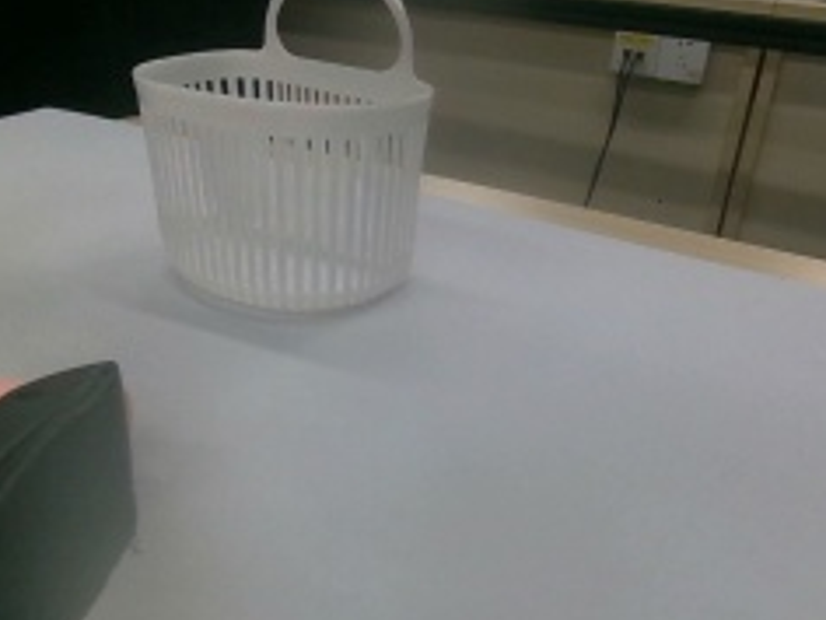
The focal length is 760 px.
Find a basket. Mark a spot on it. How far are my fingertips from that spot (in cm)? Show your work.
Where the fingertips would meet: pixel (489, 379), depth ≈ 11.2 cm
Basket: pixel (285, 134), depth ≈ 29.7 cm
Ahead = object depth - fingertip depth = 29.7 - 11.2 = 18.5 cm
Right of the fingertips ≈ -6.5 cm
Down from the fingertips ≈ -8.5 cm
Distance = √(ahead² + right² + down²) = √(18.5² + (-6.5)² + (-8.5)²) = 21.4 cm
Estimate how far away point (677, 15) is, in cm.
134.7
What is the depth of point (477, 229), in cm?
44.4
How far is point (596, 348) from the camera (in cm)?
32.8
